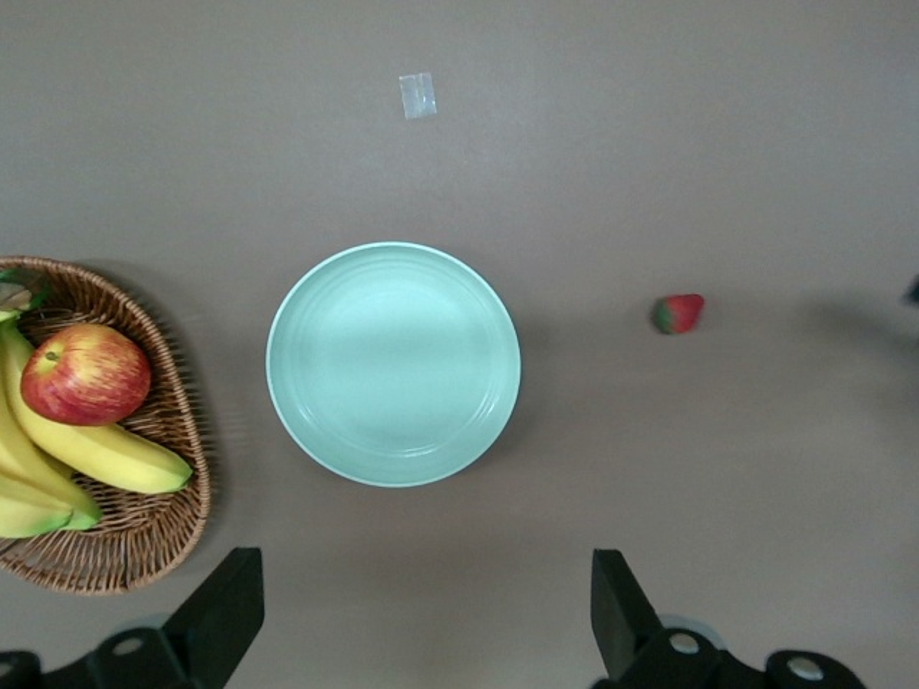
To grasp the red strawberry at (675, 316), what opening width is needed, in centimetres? 3.8 cm
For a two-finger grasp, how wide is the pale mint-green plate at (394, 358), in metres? 0.196 m
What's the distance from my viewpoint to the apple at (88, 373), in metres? 0.376 m
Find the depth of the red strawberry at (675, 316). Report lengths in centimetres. 45.5 cm
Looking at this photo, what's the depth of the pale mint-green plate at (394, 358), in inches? 17.8 in
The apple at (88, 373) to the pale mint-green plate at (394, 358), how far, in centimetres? 21.4 cm
